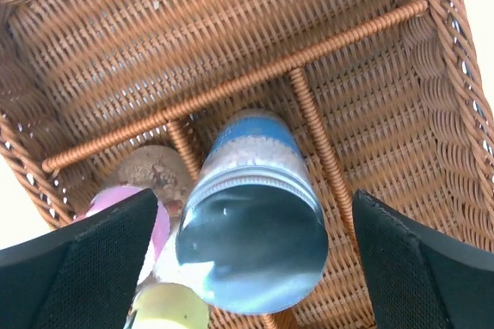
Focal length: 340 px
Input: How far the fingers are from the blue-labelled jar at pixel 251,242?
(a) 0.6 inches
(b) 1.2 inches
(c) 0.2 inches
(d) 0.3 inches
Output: (b)
